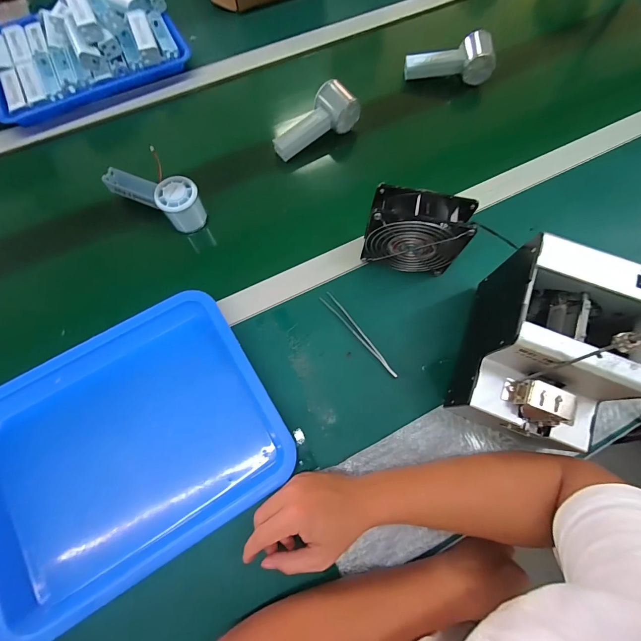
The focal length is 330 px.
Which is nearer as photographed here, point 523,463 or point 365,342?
point 523,463

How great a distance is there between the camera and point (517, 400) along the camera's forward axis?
0.341m

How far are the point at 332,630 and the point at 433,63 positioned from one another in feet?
2.678

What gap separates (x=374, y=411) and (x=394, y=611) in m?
0.192

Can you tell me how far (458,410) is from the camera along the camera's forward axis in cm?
42.0

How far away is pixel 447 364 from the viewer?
43.5 centimetres

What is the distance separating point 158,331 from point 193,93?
545mm

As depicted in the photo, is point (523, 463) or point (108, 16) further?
point (108, 16)

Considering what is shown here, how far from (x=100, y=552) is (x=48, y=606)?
5.6 cm

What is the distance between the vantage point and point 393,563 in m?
0.363

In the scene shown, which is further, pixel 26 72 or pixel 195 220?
pixel 26 72

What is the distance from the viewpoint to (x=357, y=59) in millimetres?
1141

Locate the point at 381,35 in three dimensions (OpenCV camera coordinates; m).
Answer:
(0.200, -0.927, 1.090)

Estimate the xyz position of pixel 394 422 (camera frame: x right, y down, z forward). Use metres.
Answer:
(0.091, 0.126, 0.415)

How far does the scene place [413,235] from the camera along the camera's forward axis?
1.299 ft

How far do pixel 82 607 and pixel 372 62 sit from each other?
58.26 inches

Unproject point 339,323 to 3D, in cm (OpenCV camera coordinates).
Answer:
(2.5, 0.4, 45.4)

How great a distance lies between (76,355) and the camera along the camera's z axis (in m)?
0.403

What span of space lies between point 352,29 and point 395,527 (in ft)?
2.901

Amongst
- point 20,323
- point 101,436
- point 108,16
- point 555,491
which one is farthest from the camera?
point 20,323

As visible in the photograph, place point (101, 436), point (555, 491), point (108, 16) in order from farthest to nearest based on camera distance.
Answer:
point (108, 16) → point (101, 436) → point (555, 491)

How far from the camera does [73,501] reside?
39.0cm

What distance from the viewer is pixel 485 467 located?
37.1 cm
